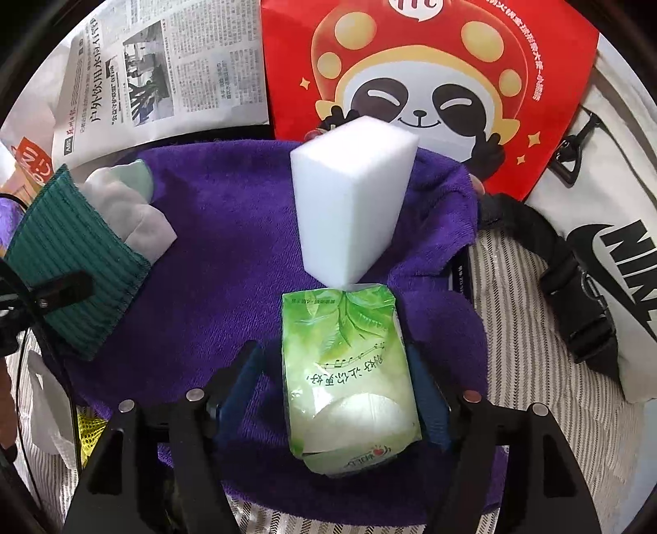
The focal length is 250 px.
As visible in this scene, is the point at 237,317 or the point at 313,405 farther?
the point at 237,317

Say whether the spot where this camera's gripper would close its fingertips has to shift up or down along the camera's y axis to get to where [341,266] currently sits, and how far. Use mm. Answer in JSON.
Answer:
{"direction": "up", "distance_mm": 42}

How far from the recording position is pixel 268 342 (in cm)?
13.0

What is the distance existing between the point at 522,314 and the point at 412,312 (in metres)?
0.099

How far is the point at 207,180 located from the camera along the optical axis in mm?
189

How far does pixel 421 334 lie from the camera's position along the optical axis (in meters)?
0.113

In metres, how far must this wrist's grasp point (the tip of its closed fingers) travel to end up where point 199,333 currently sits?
0.080

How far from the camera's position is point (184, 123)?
169mm

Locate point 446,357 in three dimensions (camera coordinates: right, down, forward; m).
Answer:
(0.050, 0.034, 0.100)

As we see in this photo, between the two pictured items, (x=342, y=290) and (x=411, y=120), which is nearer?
(x=342, y=290)

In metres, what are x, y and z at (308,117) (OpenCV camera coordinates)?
(-0.018, -0.122, 0.163)

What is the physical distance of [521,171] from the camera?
146mm

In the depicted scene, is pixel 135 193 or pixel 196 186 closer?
pixel 135 193

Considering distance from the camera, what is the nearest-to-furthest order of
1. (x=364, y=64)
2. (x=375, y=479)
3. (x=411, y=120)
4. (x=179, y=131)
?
(x=375, y=479) → (x=364, y=64) → (x=411, y=120) → (x=179, y=131)

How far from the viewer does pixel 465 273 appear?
0.395 feet

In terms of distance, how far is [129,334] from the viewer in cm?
12.7

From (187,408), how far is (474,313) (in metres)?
0.122

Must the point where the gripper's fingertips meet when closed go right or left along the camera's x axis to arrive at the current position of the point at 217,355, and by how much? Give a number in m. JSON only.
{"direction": "left", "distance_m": 0.066}

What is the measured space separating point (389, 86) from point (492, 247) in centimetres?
14.2

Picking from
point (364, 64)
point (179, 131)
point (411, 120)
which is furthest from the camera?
point (179, 131)

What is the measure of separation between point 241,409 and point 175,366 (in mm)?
70

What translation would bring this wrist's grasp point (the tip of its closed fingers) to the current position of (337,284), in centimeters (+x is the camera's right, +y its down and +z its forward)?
(0.1, -3.3, 0.6)

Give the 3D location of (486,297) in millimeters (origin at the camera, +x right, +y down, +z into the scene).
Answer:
(104, 12, 150)

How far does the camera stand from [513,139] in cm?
12.7

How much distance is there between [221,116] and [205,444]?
0.226 m

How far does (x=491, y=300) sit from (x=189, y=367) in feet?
0.642

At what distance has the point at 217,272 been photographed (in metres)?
0.151
